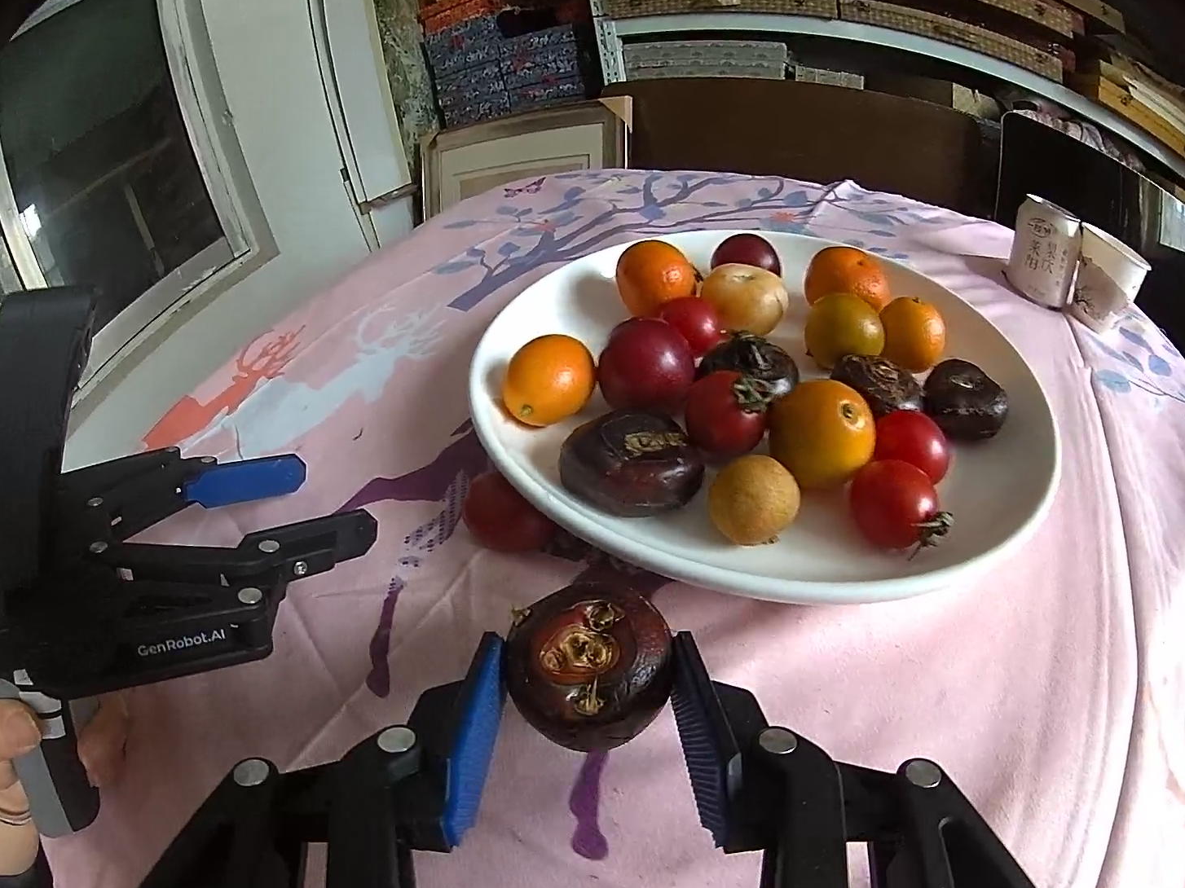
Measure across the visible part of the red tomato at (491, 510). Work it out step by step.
Physical size ≈ 3.3 cm
Opposite edges: (468, 488), (536, 553)
Size in the image = √((536 - 468)² + (553 - 488)²) = 94 px
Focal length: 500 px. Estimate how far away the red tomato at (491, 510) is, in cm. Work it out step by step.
Depth = focal length × physical size / size in the image = 500 × 3.3 / 94 = 17.6 cm
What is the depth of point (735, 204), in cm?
42.0
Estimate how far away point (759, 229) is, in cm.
37.3
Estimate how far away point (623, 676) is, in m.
0.107
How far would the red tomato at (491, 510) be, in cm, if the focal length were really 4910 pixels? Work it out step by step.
Depth = focal length × physical size / size in the image = 4910 × 3.3 / 94 = 172.4 cm
